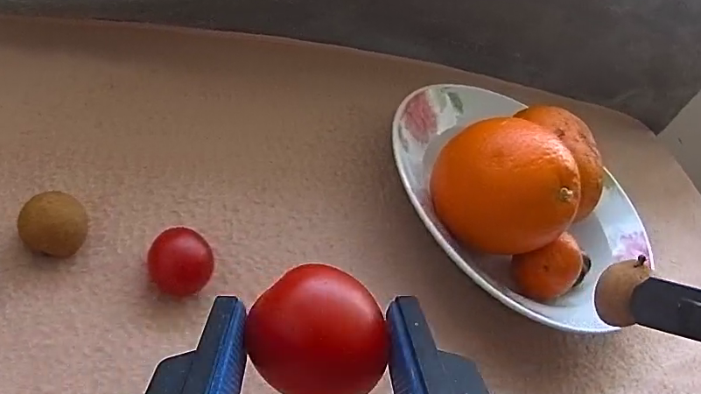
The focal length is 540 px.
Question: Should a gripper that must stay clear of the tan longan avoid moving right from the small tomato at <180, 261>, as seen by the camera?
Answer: no

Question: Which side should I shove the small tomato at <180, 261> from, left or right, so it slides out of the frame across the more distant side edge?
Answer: left

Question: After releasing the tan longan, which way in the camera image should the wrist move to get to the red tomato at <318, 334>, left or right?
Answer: right

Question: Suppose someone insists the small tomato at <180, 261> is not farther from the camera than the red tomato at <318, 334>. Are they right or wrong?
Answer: wrong

